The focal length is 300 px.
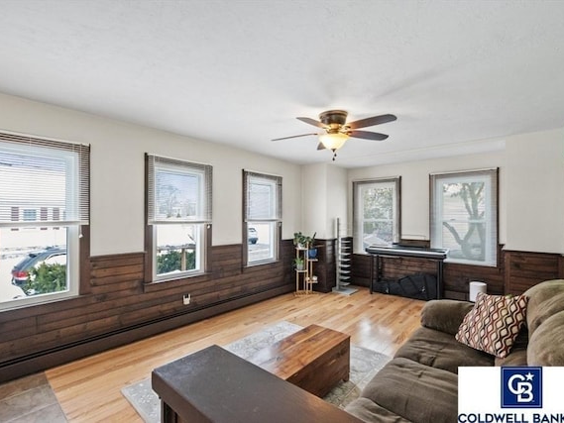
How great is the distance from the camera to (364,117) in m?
3.17

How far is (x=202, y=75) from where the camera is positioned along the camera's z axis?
2.24 metres

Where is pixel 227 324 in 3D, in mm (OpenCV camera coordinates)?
(-722, 1484, 3871)

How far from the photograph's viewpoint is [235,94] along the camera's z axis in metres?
2.59

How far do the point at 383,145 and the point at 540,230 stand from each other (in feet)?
7.05

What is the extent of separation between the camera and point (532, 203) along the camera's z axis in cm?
382

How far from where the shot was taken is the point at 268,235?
5392mm

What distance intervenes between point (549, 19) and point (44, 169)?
152 inches

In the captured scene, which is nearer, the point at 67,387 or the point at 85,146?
the point at 67,387

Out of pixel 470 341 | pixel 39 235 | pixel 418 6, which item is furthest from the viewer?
pixel 39 235

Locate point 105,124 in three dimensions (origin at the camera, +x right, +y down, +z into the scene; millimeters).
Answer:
(-1907, -941, 3115)

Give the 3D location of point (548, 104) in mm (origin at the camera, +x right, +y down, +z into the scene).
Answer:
(2489, -1002, 2912)

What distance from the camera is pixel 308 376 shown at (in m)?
2.13

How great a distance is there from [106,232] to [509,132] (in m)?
4.89

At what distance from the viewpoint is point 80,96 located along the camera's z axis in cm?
255

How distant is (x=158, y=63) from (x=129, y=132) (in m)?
1.54

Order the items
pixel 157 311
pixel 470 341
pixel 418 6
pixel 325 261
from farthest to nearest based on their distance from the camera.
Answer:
1. pixel 325 261
2. pixel 157 311
3. pixel 470 341
4. pixel 418 6

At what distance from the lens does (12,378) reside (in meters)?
2.46

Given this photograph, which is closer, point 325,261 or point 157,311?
point 157,311

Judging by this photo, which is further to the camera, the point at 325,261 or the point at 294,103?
the point at 325,261

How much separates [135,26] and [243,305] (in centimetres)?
390

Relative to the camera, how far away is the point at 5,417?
79.3 inches

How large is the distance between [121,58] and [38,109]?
4.49 feet
